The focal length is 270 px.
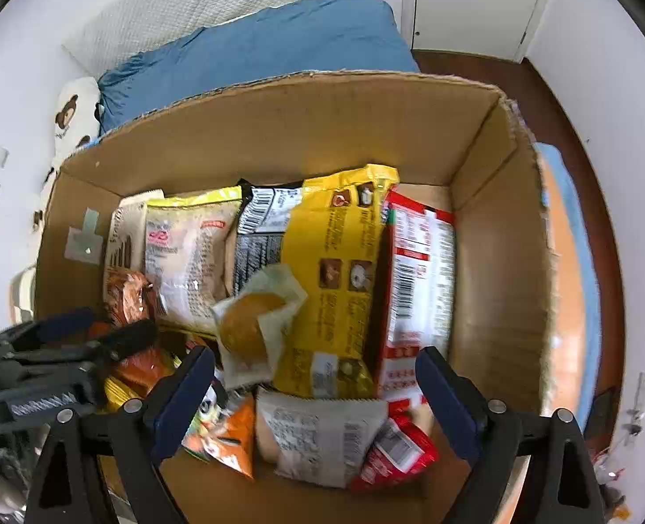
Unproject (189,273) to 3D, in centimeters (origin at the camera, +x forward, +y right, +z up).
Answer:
(18.7, -10.0, -0.8)

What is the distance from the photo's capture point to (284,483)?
0.165m

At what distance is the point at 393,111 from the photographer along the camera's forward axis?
0.125 meters

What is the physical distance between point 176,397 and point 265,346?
7.9cm

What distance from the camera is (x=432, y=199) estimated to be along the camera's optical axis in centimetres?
19.8

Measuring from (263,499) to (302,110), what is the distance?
26.1 cm

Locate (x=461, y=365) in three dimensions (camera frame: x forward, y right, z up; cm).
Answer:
(15.7, 9.5, -6.9)

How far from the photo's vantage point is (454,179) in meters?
0.182

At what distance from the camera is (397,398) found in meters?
0.159

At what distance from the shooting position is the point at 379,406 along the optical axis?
0.489 feet

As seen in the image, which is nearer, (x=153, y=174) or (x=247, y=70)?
(x=153, y=174)

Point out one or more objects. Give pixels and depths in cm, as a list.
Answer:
- round yellow cake [254,323]: 15.1 cm
- blue pillow [250,49]: 85.1 cm
- yellow bag [338,274]: 16.3 cm

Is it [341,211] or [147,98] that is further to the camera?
[147,98]

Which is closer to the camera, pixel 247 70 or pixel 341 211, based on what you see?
pixel 341 211

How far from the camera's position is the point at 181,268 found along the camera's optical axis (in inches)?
7.41

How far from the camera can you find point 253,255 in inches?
7.34

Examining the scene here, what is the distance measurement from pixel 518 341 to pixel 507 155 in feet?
0.291

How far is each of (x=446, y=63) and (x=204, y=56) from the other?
1120 mm
